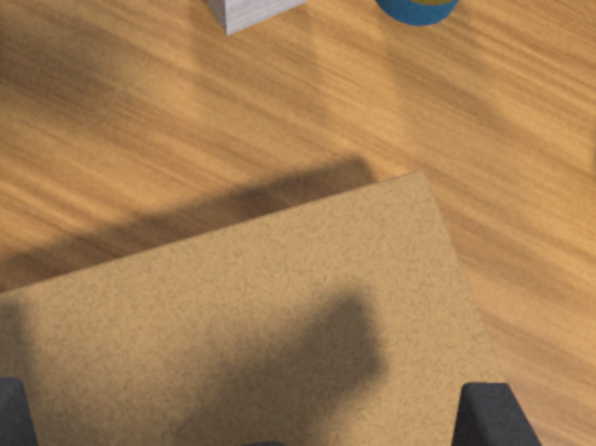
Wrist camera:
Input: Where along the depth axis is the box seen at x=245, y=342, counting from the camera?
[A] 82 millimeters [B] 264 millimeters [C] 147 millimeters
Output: C
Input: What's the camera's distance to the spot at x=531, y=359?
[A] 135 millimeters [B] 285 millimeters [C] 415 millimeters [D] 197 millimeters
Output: D
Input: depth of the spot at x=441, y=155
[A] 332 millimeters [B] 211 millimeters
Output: B
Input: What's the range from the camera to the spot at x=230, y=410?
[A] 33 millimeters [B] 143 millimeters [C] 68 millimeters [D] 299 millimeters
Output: B
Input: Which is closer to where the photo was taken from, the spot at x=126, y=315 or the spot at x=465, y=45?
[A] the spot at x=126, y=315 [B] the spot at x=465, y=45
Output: A
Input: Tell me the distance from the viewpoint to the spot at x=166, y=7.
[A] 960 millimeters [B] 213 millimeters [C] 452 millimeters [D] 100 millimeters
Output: B
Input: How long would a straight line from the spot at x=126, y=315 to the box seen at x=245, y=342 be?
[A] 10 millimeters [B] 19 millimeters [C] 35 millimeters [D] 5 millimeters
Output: C
